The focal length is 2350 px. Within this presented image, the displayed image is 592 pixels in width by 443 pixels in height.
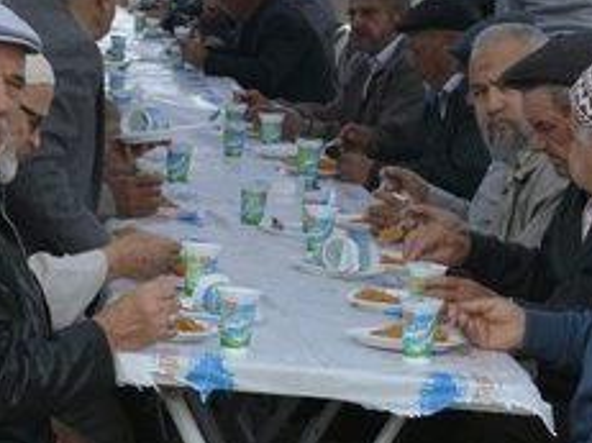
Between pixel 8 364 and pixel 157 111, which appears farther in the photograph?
pixel 157 111

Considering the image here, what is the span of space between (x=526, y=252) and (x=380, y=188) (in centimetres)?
117

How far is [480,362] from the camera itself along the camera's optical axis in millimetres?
4174

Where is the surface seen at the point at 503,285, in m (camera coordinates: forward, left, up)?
(5.14, -0.45, -0.14)

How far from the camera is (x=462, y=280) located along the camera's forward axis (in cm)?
470

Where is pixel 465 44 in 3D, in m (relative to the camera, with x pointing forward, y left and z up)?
(6.52, -0.47, 0.49)

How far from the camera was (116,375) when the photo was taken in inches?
156

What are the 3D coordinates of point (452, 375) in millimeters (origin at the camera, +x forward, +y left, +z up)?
(4004, -267, -262)

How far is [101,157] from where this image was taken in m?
5.63

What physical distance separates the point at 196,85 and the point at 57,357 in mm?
6124

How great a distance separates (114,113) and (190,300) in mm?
2398

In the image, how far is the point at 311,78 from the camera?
9.68m

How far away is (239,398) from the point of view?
5.72 m

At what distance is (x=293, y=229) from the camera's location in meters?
5.69

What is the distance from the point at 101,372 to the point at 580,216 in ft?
4.55

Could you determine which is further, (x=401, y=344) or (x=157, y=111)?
(x=157, y=111)

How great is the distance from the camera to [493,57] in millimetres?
5559

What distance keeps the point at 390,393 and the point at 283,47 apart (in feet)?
19.2

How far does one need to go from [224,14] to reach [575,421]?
7.21m

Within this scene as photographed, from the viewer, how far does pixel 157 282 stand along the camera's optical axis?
4045mm

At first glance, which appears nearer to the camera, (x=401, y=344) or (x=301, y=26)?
(x=401, y=344)
